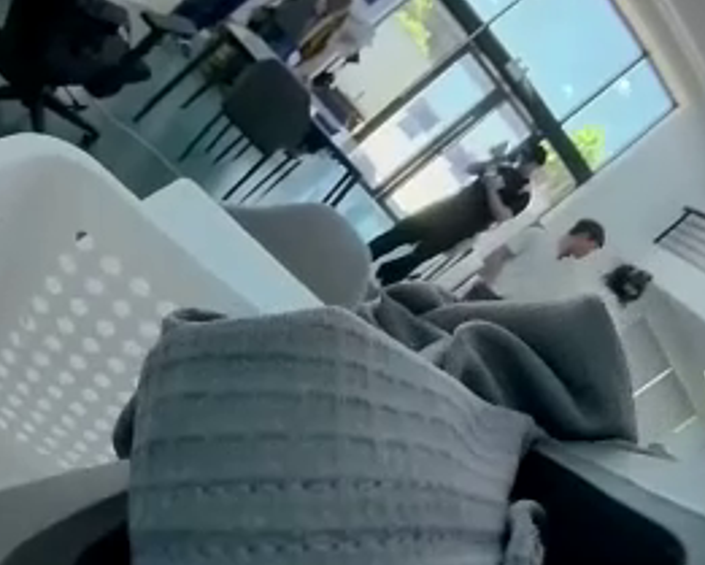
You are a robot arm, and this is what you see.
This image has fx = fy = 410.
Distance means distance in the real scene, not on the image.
dist the point at (x=282, y=163) to the point at (x=420, y=79)? No need to be exact. -> 2937 mm
Depth estimate for the point at (x=668, y=223), please. No need to be exact. -> 4475 mm
Could you check if the grey ribbed cloth seen at (x=309, y=479) is closer to the camera than 130 mm? Write n/a for anything that's not in the picture. -> Yes
